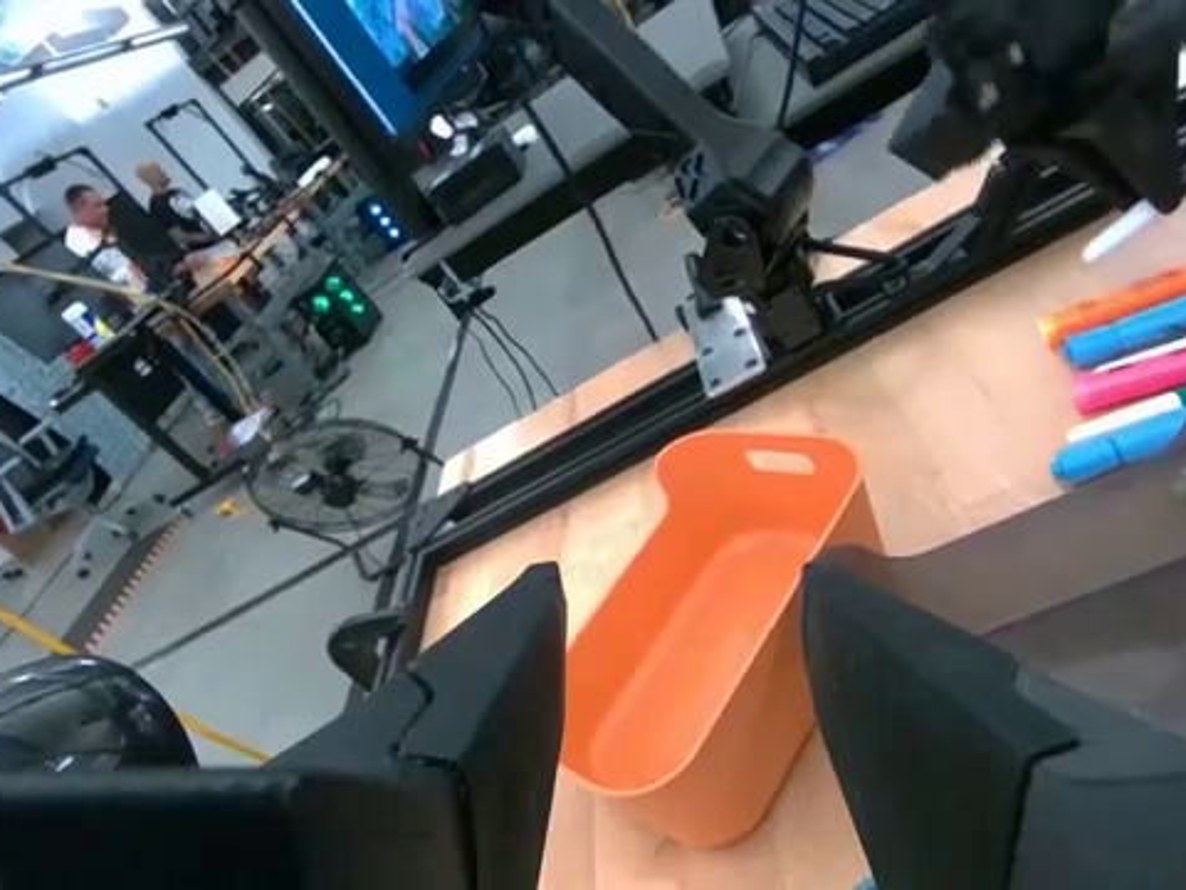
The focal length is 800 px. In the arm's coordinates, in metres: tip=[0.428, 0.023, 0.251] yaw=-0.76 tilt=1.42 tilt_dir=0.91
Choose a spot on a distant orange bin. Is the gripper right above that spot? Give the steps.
Distant orange bin: pixel (720, 616)
Spot straight below the gripper: below the image
Error right in the image ≈ -0.084 m
Error up in the image ≈ 0.268 m
Image right, in the arm's axes = (cos(yaw), sin(yaw)) = (cos(-0.76), sin(-0.76)) = (0.725, -0.689)
Image up, in the arm's axes = (-sin(yaw), cos(yaw)) = (0.689, 0.725)
Move = error right · image right + error up · image up = -0.084 · (0.725, -0.689) + 0.268 · (0.689, 0.725) = (0.124, 0.252) m
New position = tip + move = (0.428, 0.023) + (0.124, 0.252) = (0.552, 0.275) m
Length of the move = √(0.124² + 0.252²) = 0.281 m
Lined up (within 0.02 m)? 0.281 ≥ 0.02, so no
